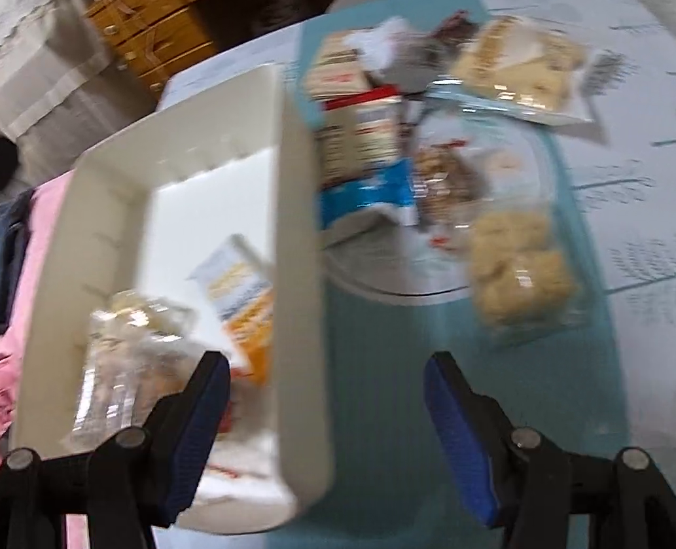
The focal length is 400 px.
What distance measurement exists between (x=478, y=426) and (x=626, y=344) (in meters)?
0.184

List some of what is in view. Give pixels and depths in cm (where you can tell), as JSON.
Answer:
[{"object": "cracker bag", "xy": [519, 68], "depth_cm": 26.6}, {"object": "blue-ended packet", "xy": [368, 195], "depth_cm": 26.6}, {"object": "clear biscuit bag", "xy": [519, 264]}]

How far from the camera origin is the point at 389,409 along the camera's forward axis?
0.754ft

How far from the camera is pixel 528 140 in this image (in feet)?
0.903

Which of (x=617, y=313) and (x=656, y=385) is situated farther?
(x=617, y=313)

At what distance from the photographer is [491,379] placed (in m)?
0.217

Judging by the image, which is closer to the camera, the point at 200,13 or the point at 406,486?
the point at 406,486

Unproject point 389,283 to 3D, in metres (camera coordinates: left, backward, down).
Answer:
(-0.035, -0.267, 0.006)

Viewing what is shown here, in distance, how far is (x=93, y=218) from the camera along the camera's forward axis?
0.341 metres

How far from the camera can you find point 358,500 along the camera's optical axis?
0.211 metres

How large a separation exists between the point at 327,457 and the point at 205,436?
120mm

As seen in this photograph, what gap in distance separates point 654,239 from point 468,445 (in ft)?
0.783

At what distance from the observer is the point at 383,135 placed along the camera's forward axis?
0.954ft

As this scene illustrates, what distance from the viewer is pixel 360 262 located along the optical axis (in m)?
0.280

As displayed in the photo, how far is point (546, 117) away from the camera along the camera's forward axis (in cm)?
25.6

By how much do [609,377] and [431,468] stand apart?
11.8 cm

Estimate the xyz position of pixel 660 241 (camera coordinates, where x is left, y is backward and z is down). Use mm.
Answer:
(-224, -210, -19)

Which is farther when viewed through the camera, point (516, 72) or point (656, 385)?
point (516, 72)
